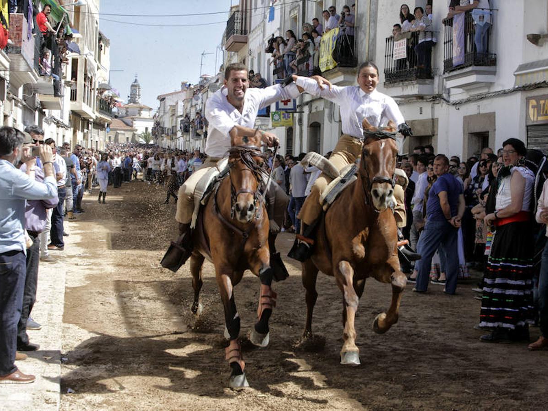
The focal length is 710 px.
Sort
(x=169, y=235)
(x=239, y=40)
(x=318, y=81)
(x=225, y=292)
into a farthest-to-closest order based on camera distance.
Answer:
(x=239, y=40) → (x=169, y=235) → (x=318, y=81) → (x=225, y=292)

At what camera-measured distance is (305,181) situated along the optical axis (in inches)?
715

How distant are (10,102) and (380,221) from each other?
20.4 metres

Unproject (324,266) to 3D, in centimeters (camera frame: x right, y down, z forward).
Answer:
(48, 58, 680)

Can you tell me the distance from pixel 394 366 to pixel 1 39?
47.9ft

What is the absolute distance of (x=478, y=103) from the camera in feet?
54.7

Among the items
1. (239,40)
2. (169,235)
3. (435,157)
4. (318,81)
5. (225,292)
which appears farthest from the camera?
(239,40)

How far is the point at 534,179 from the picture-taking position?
754 cm

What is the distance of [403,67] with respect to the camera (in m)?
19.9

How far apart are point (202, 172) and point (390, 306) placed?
2353mm

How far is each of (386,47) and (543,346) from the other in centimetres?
1548

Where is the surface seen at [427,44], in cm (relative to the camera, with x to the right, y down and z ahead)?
(404, -423, 1866)

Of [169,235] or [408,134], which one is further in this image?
[169,235]

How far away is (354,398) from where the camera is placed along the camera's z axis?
5.49m

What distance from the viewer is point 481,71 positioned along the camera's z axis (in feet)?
52.3

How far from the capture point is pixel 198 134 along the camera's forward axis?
72270 millimetres

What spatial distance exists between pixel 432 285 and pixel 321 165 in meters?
5.16

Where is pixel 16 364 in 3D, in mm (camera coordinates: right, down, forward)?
(-2174, 1342, 5978)

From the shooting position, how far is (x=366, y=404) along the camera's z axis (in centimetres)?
536

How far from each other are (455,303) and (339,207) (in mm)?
4107

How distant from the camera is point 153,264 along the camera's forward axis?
41.5ft

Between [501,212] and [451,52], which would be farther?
[451,52]
